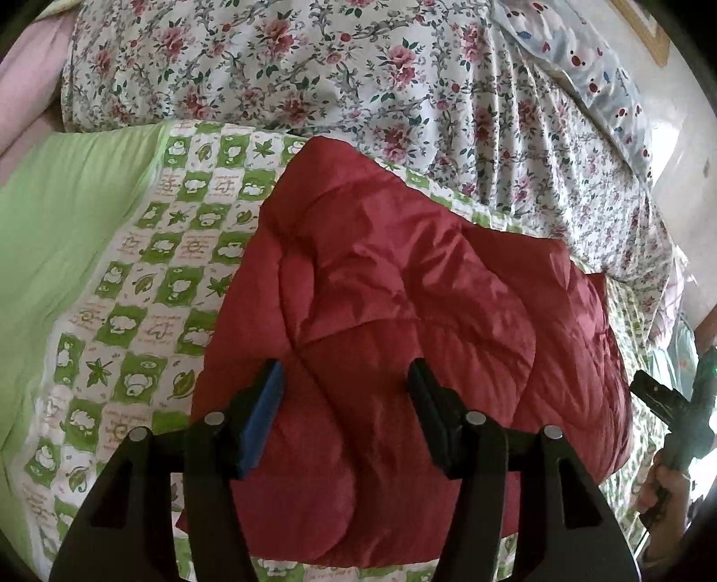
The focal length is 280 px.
Could you work out the distance between the green-and-white checked quilt located at [148, 269] and the bulky floral duvet located at [359, 81]?
1: 0.302 metres 2: 0.142 metres
1
Determine whether the green-and-white checked quilt located at [148, 269] or pixel [266, 287] is closer to the camera.
1: the green-and-white checked quilt located at [148, 269] 2: pixel [266, 287]
2
How far away does pixel [165, 101] sit from the point where this was shot?
1: 0.509 metres 2: 1.046 metres 3: 0.247 metres
3
Give me the range from the camera to the bulky floral duvet located at [359, 81].
1: 0.247 metres 2: 1.051 metres 3: 0.509 metres
1
distance from camera to pixel [215, 195]?
1: 0.426 metres 2: 0.291 metres 3: 0.199 metres
2
Find the distance between pixel [456, 306] and the camera.
1: 0.158 metres 2: 0.103 metres 3: 0.067 metres 4: 0.044 metres
1
camera to pixel [321, 121] distance pls
1: 0.078 metres 2: 0.151 metres 3: 0.292 metres
3
Find the depth of pixel [539, 137].
1: 0.550 metres 2: 0.290 metres 3: 0.081 metres 4: 0.153 metres
2
